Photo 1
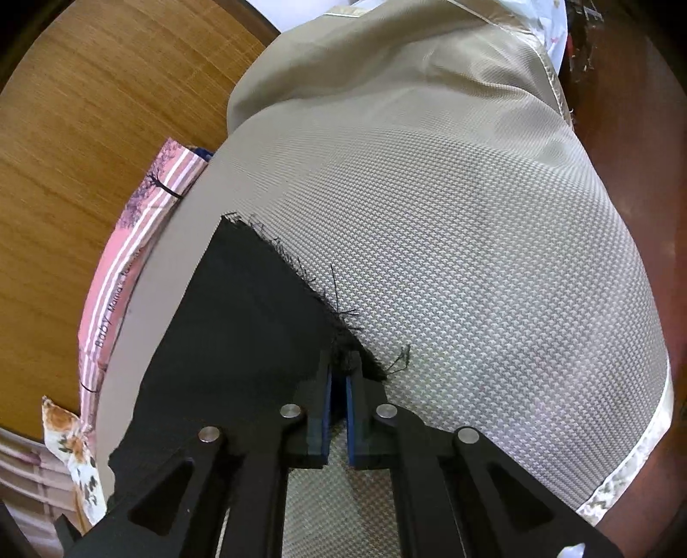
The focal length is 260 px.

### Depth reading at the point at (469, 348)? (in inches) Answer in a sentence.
Seen from the camera, the point at (469, 348) lies at a depth of 4.2 inches.

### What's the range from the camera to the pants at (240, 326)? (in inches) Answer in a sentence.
The photo places the pants at (240, 326) at a depth of 6.7 inches.

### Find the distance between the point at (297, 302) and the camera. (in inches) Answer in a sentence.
From the lens, the point at (297, 302) is about 6.0 inches away.

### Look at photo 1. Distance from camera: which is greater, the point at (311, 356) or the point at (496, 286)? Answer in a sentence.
Seen from the camera, of the point at (311, 356) and the point at (496, 286) the further one is the point at (311, 356).

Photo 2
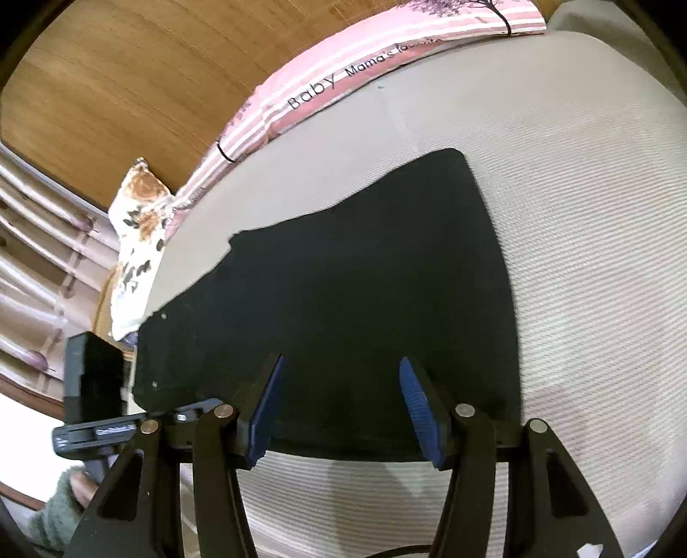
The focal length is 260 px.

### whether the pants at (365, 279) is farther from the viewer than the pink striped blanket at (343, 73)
no

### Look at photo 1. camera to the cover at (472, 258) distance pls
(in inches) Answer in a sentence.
The estimated depth of the cover at (472, 258) from the camera is 4.7 inches.

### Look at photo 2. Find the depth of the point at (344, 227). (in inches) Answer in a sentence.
The depth of the point at (344, 227) is 8.5 inches.

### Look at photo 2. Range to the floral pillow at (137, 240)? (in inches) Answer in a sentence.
The depth of the floral pillow at (137, 240) is 30.3 inches.

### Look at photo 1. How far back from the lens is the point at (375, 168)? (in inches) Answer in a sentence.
From where the picture was taken, the point at (375, 168) is about 6.9 inches away.

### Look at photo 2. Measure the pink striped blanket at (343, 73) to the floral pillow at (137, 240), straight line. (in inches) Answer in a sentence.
The estimated distance from the floral pillow at (137, 240) to the pink striped blanket at (343, 73) is 36.0 inches.

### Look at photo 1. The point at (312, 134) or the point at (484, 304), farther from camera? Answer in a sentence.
Comparing how far the point at (312, 134) and the point at (484, 304) are from the camera, the farther is the point at (312, 134).

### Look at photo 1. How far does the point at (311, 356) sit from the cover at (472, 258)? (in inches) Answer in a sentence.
A straight line from the cover at (472, 258) to the point at (311, 356) would be 3.8 inches long.

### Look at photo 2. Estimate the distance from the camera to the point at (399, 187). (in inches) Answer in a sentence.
From where the picture was taken, the point at (399, 187) is about 7.8 inches away.

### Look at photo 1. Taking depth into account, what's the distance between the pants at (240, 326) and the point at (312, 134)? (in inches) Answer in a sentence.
The segment joining the pants at (240, 326) and the point at (312, 134) has a length of 8.4 inches.

